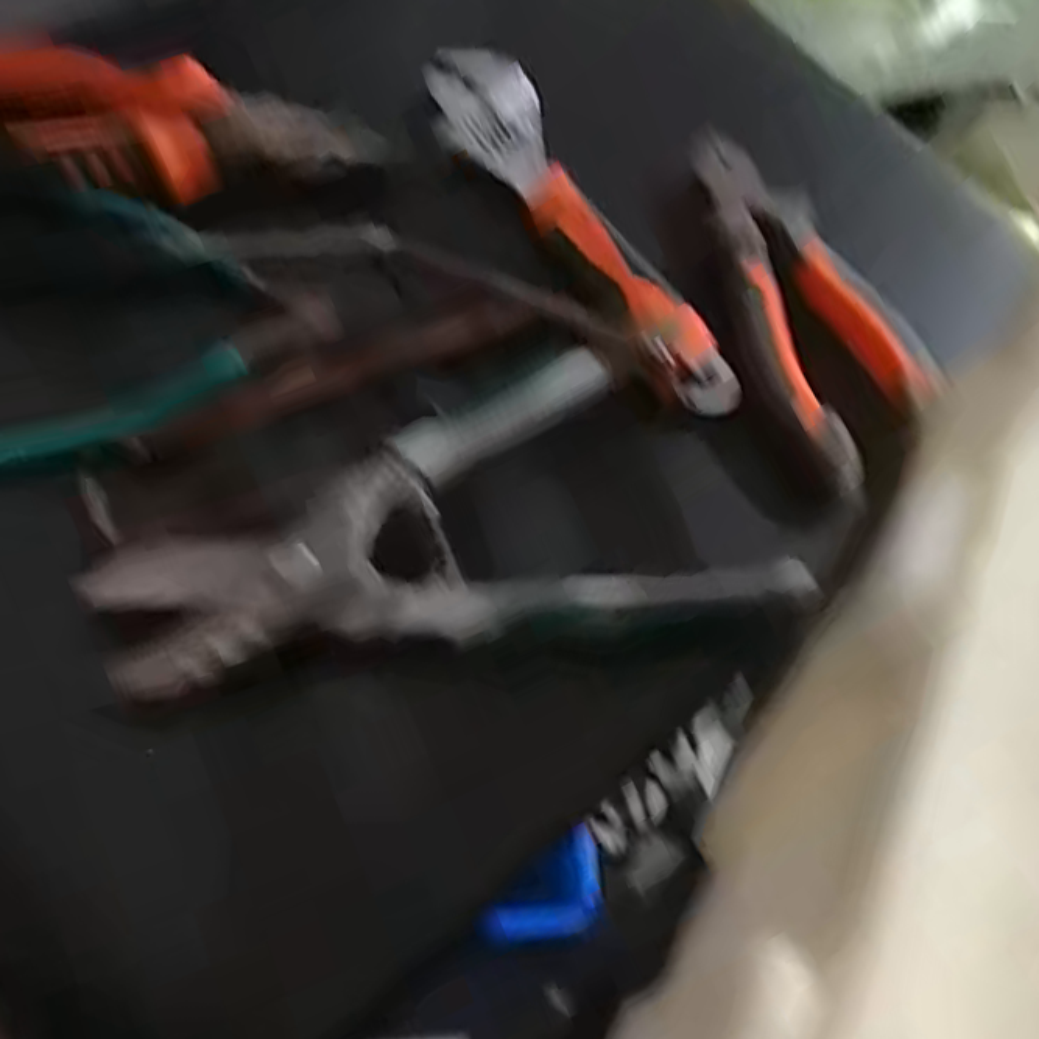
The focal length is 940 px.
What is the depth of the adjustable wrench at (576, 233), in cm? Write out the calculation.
Edge pixels: (440, 49), (703, 416)
Actual span across the line of sight: about 16.3 cm
Apparent span = sqrt((703 - 440)^2 + (416 - 49)^2) = 452 px
Depth = focal length * actual span / apparent span = 940 * 16.3 / 452 = 33.9 cm
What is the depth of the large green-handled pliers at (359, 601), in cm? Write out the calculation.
Edge pixels: (107, 676), (807, 569)
Actual span across the line of sight: about 19.8 cm
Apparent span = sqrt((807 - 107)^2 + (676 - 569)^2) = 708 px
Depth = focal length * actual span / apparent span = 940 * 19.8 / 708 = 26.3 cm
